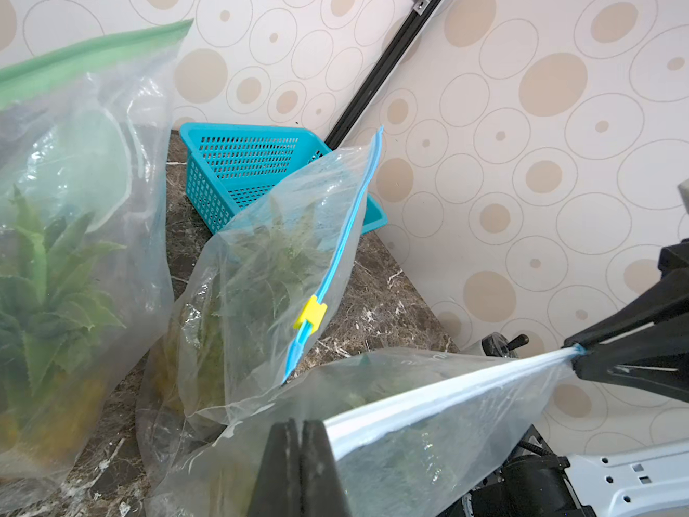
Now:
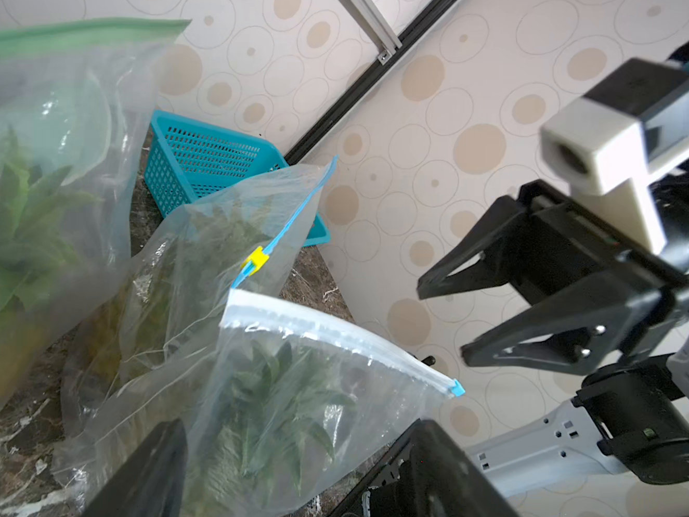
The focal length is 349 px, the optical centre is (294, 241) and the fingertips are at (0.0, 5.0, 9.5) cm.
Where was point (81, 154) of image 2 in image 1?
[103, 193]
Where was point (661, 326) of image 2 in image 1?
out of view
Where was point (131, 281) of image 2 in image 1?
[180, 322]
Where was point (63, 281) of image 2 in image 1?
[106, 333]
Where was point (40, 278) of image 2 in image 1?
[78, 339]
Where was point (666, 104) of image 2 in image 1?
out of view
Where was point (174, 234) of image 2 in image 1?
[215, 268]
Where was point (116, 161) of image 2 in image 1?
[142, 193]
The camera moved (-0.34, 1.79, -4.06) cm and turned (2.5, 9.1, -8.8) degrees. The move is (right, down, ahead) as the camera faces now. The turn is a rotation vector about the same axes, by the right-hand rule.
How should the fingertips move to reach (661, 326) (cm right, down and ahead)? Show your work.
Same point in image 1: out of view, so can't triangulate
Depth ≈ 17.4 cm
Right of the camera ≈ 18.3 cm
Down from the camera ≈ 4.0 cm
Offset = (right, down, depth) - fingertips = (18.3, 4.0, 17.4) - (0.0, 5.0, 9.5) = (18.3, -1.0, 7.9) cm
Between the fingers? no
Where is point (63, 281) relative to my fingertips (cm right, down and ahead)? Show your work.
Same point in image 1: (106, 333)
Lens distortion: small
Corrected for the turn = (106, 333) rotated by (-2.5, -9.1, 8.8) degrees = (9, 322)
Parallax in x = 9 - 63 = -54 px
Pixels from centre = 9 - 294 = -285 px
Depth = (focal length × move right - pixels from centre × move ahead) / parallax = (349 × (-0.34) - (-285) × (-4.06)) / (-54) = (-118.66 - 1157.1) / (-54) = -1275.76 / (-54) = 23.6 cm
Right of the camera ≈ -15.6 cm
Down from the camera ≈ 2.5 cm
Offset = (right, down, depth) - fingertips = (-15.6, 2.5, 23.6) - (0.0, 5.0, 9.5) = (-15.6, -2.5, 14.1) cm
Between the fingers? no
